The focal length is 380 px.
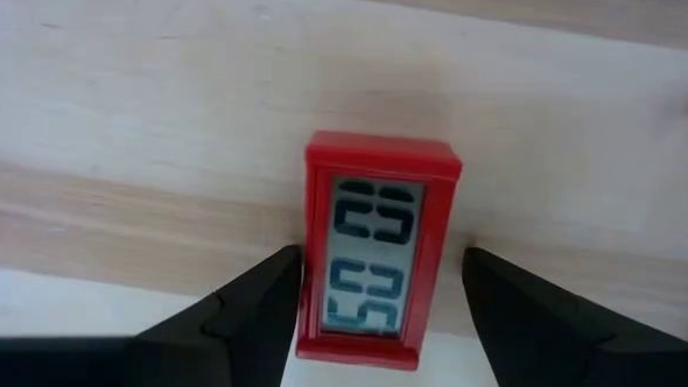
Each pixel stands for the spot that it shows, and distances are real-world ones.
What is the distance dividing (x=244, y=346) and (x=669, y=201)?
11.3 cm

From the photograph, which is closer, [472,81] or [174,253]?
[472,81]

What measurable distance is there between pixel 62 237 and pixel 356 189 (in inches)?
3.55

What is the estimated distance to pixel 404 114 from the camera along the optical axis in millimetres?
94

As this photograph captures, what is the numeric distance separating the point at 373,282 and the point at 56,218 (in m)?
0.09

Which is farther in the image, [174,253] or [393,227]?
[174,253]

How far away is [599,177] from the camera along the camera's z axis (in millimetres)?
98

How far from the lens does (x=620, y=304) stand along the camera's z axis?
112 millimetres

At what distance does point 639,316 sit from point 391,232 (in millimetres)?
87

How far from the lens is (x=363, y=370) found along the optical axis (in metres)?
0.13

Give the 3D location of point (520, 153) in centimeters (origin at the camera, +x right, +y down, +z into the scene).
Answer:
(4.5, -1.0, 9.7)

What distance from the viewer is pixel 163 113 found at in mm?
96

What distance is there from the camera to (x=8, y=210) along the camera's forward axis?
0.356ft

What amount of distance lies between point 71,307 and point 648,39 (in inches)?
6.96

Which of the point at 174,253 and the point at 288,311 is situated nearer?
the point at 288,311

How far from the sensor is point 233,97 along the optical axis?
0.309 ft

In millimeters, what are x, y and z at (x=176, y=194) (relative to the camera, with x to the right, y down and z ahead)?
(-46, 0, 104)

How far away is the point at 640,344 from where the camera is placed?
0.06 m

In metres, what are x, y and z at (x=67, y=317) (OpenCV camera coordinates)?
(-0.090, 0.041, 0.122)

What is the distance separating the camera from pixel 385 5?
0.09m

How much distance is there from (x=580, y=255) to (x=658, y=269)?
2.4cm
